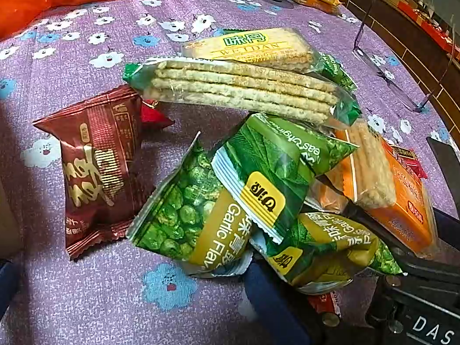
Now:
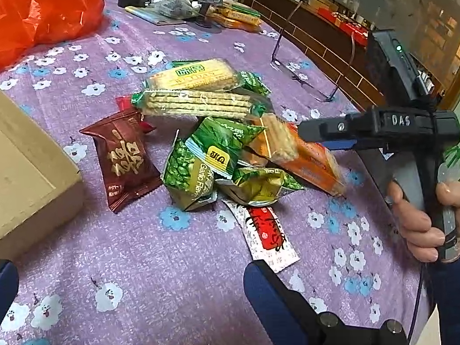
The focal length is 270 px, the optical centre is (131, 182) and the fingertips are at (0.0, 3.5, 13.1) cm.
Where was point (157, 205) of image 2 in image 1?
[145, 258]
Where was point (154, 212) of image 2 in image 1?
[136, 270]
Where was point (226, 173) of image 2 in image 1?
[274, 230]
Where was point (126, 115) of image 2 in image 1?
[113, 99]
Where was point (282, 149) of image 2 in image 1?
[375, 188]
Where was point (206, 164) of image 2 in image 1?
[240, 205]
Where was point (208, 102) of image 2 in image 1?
[262, 86]
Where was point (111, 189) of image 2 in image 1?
[68, 223]
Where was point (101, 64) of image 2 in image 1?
[127, 28]
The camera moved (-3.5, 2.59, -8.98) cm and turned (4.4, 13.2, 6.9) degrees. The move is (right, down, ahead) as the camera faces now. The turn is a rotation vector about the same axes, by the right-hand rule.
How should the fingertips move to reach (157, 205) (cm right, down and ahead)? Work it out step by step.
Match in image 1: (145, 258)
Lens distortion: small
Corrected for the turn = (145, 258) rotated by (-4.4, -13.2, -6.9) degrees = (93, 283)
Shift in y = 283 - 205 = 78 px
Pixels from centre = 283 - 182 = 101 px
Depth = (focal length · move down - pixels from centre · move ahead) / shift = (270 · 2.59 - 101 · (-8.98)) / 78 = (699.3 - (-906.98)) / 78 = 1606.28 / 78 = 20.6 cm
Right of the camera = (x - centre x) · depth / focal length = (157 - 131) · 20.6 / 270 = 2.0 cm
Down from the camera = (y - centre y) · depth / focal length = (205 - 182) · 20.6 / 270 = 1.8 cm
From the fingertips = (right, down, depth) - fingertips = (2.0, 1.8, 20.6) - (0.0, 3.5, 13.1) = (2.0, -1.7, 7.5) cm
Would the fingertips close on that exact spot? no
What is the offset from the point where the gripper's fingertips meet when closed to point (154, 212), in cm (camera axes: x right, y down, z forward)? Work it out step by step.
Match in image 1: (136, 270)
Lens distortion: small
Corrected for the turn = (136, 270) rotated by (-4.4, -13.2, -6.9) degrees = (85, 298)
Shift in y = 298 - 212 = 86 px
Pixels from centre = 298 - 182 = 116 px
Depth = (focal length · move down - pixels from centre · move ahead) / shift = (270 · 2.59 - 116 · (-8.98)) / 86 = (699.3 - (-1041.68)) / 86 = 1740.98 / 86 = 20.2 cm
Right of the camera = (x - centre x) · depth / focal length = (154 - 131) · 20.2 / 270 = 1.7 cm
Down from the camera = (y - centre y) · depth / focal length = (212 - 182) · 20.2 / 270 = 2.2 cm
From the fingertips = (right, down, depth) - fingertips = (1.7, 2.2, 20.2) - (0.0, 3.5, 13.1) = (1.7, -1.3, 7.1) cm
Would the fingertips close on that exact spot? no
